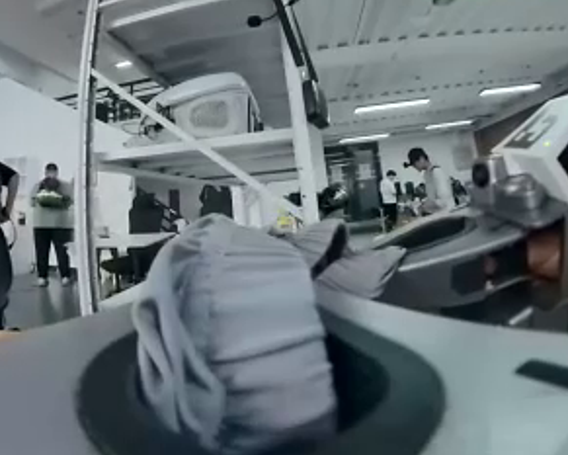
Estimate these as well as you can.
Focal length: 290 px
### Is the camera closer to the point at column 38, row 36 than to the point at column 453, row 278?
No

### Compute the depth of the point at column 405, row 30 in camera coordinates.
About 2.57 metres

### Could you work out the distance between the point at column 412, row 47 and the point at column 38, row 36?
About 8.13 metres

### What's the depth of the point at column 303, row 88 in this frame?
About 0.60 metres

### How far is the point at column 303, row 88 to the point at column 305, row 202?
About 0.25 metres

